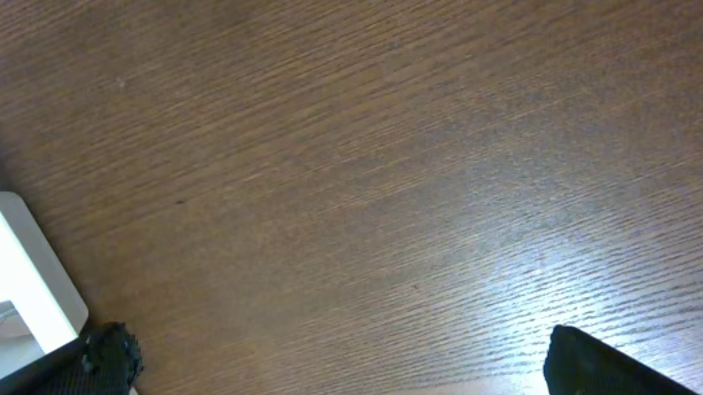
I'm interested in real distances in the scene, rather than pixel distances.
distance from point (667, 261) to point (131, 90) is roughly 29.4 centimetres
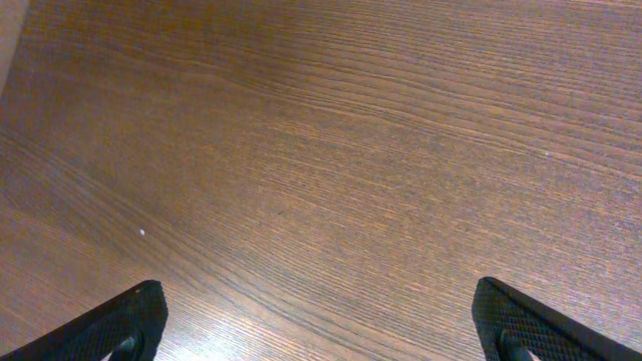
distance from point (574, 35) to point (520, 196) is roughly 10.9 centimetres
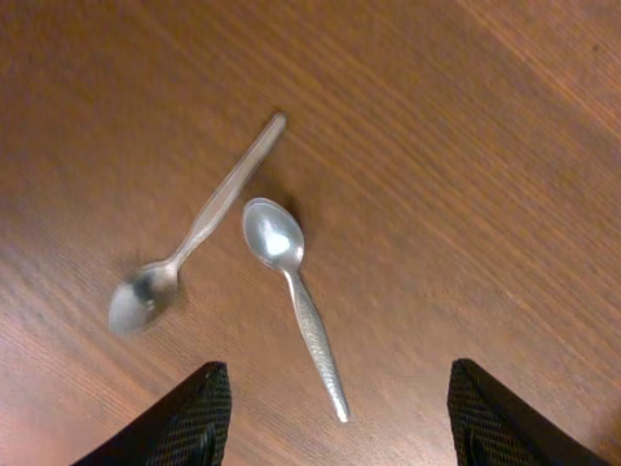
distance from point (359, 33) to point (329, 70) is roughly 2.4 centimetres
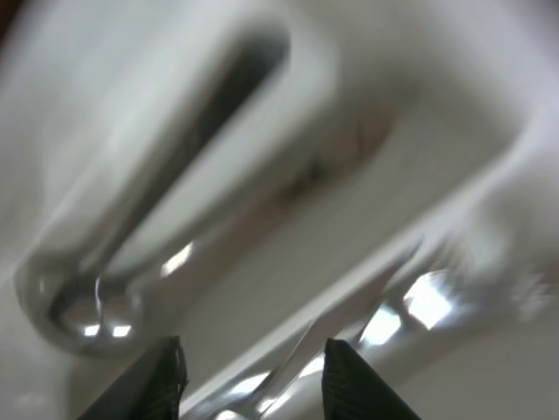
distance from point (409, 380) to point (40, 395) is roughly 18.7 centimetres
